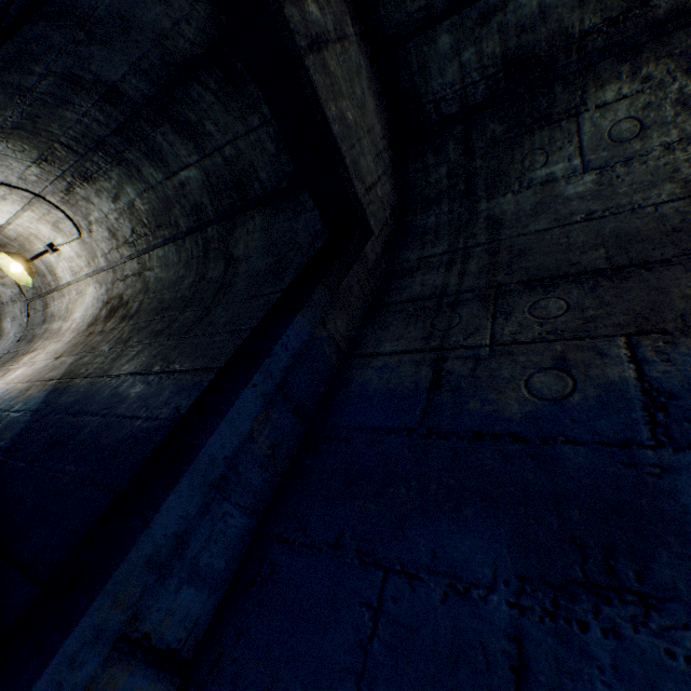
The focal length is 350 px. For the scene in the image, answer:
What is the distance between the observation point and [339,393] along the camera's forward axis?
3.99 ft

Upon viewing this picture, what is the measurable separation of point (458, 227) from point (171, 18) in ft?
6.28

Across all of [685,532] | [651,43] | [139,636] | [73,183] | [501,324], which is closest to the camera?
[685,532]

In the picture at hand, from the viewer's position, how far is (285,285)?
2207 mm

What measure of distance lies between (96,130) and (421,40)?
8.03ft

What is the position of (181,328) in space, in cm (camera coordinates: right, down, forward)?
(-119, -12, 251)

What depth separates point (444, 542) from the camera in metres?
0.71

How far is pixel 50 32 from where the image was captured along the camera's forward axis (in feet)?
5.94

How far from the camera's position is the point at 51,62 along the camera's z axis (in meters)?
2.01

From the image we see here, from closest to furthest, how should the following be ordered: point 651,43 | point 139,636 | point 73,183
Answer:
point 139,636 < point 651,43 < point 73,183

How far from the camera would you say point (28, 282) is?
3992 millimetres

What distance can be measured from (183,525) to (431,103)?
221 centimetres

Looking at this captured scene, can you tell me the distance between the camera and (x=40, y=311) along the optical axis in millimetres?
5035

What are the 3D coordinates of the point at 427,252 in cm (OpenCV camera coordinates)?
(40, -46, 171)

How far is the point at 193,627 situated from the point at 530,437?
0.87 meters

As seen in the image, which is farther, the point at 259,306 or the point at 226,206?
the point at 226,206

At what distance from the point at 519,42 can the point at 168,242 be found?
300 cm

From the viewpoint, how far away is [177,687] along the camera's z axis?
0.72 metres

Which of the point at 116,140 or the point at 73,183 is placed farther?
the point at 73,183

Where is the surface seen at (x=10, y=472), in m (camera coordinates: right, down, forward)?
(-1.83, 0.69, 1.89)

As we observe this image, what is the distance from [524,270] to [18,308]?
718 cm

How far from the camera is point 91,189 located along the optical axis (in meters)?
3.28

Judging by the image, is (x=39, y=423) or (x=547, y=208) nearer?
(x=547, y=208)
